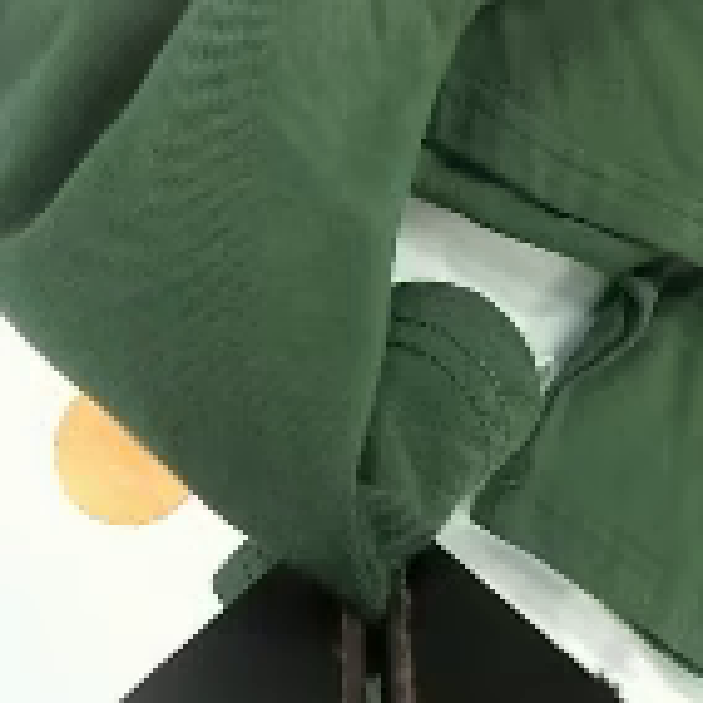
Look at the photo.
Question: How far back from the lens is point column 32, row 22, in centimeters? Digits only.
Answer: 24

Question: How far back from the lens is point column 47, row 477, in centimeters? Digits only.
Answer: 27

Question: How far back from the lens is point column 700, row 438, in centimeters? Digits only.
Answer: 35

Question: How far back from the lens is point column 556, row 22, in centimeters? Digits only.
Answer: 30

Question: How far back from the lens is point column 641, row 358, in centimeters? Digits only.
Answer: 34

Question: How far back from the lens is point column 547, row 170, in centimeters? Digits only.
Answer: 30

